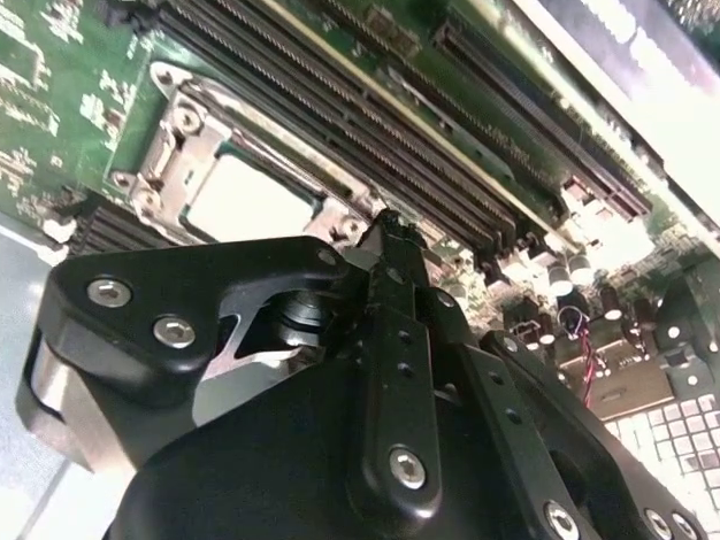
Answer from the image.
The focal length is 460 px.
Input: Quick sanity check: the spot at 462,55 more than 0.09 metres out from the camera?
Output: Yes
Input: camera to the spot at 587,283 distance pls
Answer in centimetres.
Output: Roughly 18.4 centimetres from the viewpoint.
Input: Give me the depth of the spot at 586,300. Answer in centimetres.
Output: Its depth is about 18.7 centimetres.
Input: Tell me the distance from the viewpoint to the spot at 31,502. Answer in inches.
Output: Estimated at 6.6 inches.
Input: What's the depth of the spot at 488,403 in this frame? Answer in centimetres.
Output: The depth is 8.2 centimetres.
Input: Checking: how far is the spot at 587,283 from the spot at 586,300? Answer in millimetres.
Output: About 8 millimetres.
